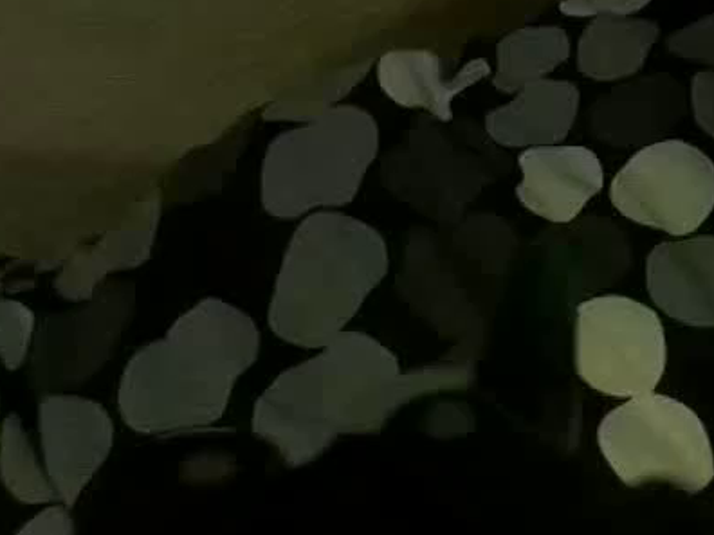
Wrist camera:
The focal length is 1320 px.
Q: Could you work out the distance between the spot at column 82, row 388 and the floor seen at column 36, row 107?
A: Estimated: 82.4 cm.
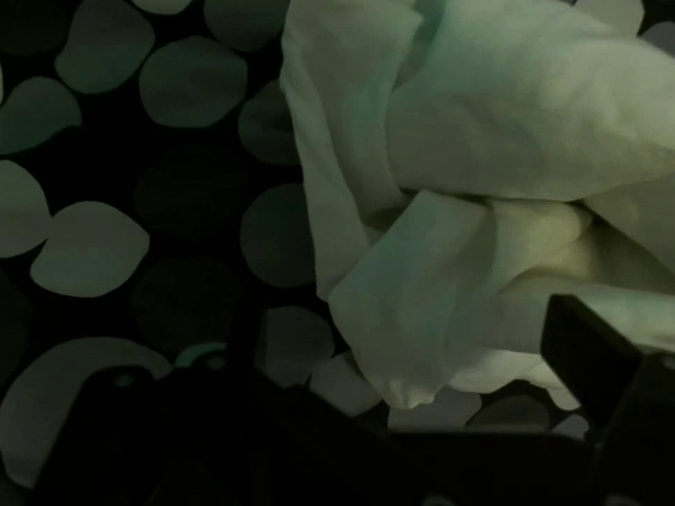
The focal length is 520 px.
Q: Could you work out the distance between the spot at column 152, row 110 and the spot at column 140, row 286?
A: Estimated: 8.8 cm.
